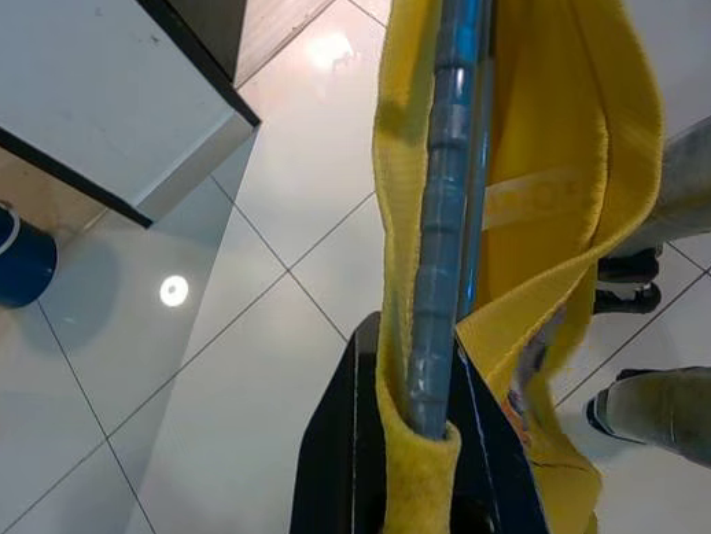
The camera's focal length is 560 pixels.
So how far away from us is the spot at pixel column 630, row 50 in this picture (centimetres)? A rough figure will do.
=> 11
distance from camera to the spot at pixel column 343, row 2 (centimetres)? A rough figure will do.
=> 142
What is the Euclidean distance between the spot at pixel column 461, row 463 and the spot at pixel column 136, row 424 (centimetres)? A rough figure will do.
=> 125
